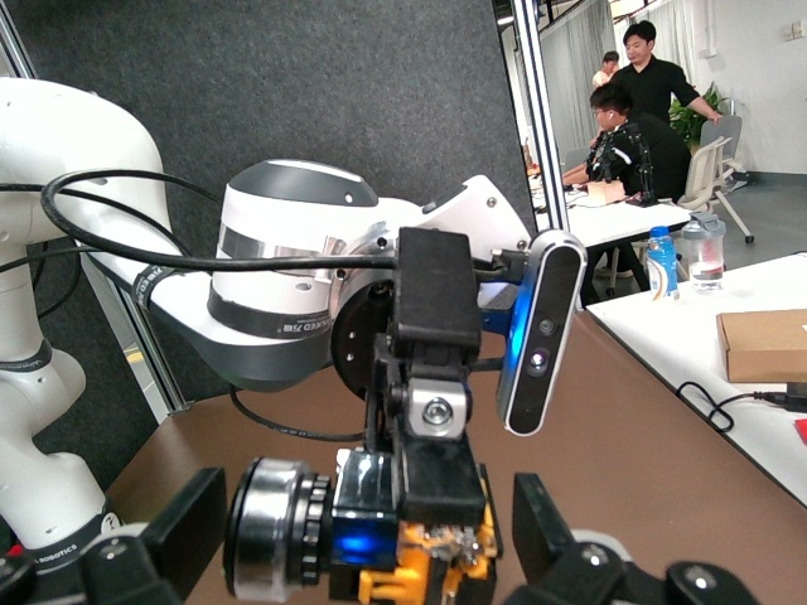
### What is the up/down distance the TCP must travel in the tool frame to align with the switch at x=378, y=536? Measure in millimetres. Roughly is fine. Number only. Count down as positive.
16

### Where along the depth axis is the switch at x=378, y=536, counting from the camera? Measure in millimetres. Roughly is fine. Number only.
161

